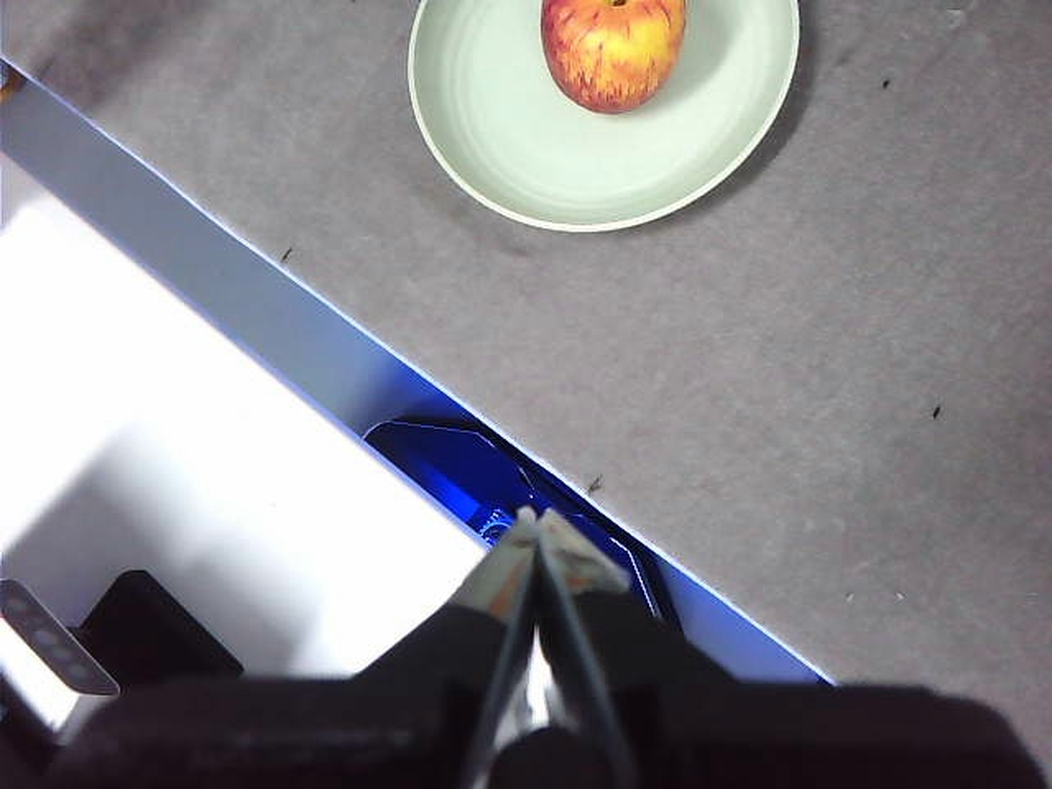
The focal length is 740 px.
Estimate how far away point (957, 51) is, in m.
0.368
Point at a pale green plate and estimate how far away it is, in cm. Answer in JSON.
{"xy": [556, 165], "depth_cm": 40.0}
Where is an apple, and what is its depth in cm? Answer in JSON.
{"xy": [612, 50], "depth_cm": 33.5}
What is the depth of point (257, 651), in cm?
38.9
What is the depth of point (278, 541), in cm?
39.5
